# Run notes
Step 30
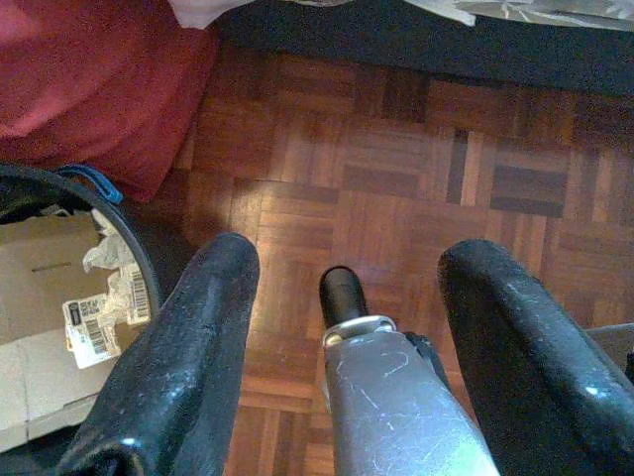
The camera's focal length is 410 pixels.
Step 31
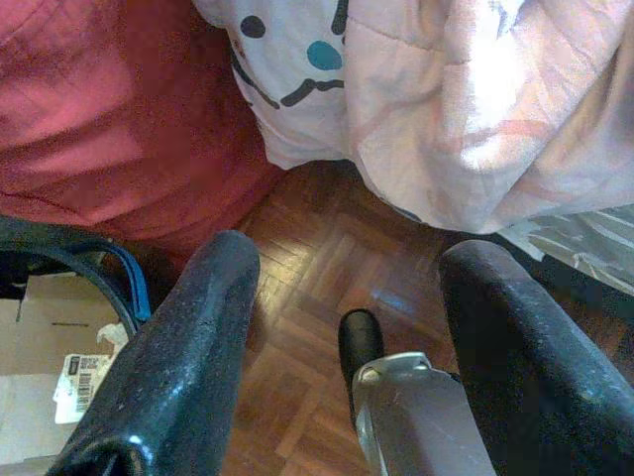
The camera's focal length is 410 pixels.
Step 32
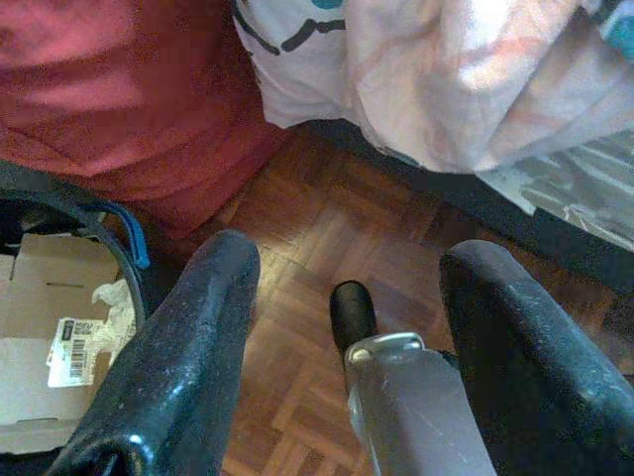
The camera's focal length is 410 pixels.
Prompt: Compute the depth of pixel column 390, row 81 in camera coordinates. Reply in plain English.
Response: The distance from the camera to pixel column 390, row 81 comes out to 0.329 meters.

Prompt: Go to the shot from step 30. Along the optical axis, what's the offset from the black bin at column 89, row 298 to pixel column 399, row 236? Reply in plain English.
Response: Along the viewing axis, pixel column 399, row 236 lies beyond the black bin at column 89, row 298 by 0.151 meters.

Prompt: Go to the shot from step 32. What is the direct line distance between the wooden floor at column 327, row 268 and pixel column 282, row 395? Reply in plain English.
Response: The wooden floor at column 327, row 268 and pixel column 282, row 395 sit about 0.219 meters from each other.

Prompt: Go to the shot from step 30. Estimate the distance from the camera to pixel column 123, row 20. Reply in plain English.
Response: From the lens, pixel column 123, row 20 is about 0.440 meters away.

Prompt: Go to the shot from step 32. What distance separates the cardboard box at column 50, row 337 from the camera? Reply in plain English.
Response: The distance from the camera to the cardboard box at column 50, row 337 is 0.516 meters.

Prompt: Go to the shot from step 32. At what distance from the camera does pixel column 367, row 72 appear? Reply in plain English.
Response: The distance from the camera to pixel column 367, row 72 is 0.332 meters.

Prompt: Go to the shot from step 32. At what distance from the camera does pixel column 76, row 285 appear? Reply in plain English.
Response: The depth of pixel column 76, row 285 is 0.501 meters.

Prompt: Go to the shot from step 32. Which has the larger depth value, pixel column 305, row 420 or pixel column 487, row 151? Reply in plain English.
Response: Of pixel column 305, row 420 and pixel column 487, row 151, the one farther from the camera is pixel column 305, row 420.

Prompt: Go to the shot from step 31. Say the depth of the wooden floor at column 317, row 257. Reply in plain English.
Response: Seen from the camera, the wooden floor at column 317, row 257 lies at a depth of 0.672 meters.

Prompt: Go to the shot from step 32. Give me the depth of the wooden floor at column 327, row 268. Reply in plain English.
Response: The depth at the wooden floor at column 327, row 268 is 0.671 meters.

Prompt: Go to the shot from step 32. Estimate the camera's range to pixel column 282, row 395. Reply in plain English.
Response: The depth at pixel column 282, row 395 is 0.654 meters.

